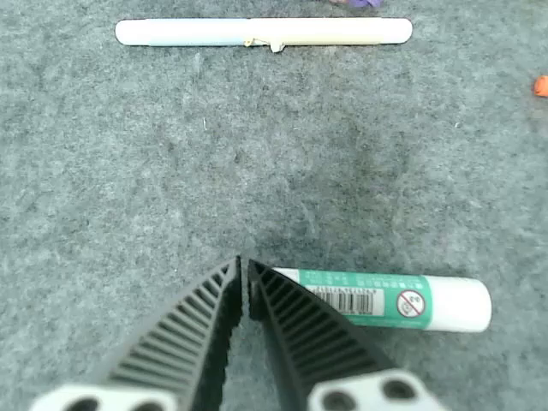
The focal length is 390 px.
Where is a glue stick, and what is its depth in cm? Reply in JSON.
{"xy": [385, 301], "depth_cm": 13.6}
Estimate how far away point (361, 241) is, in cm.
16.1
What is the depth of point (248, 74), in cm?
18.5
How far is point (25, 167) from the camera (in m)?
0.166
